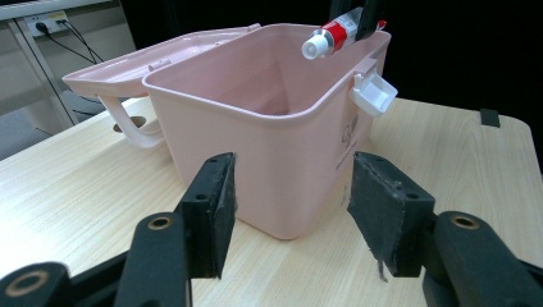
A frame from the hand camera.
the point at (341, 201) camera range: 28.0 centimetres
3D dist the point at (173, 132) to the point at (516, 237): 30.9 centimetres
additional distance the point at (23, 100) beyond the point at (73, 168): 91.7 centimetres
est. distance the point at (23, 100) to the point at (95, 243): 144.4 centimetres
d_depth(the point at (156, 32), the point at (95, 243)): 108.0 centimetres
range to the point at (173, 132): 24.0 centimetres
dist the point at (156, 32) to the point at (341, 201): 138.0 centimetres
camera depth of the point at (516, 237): 23.7 centimetres
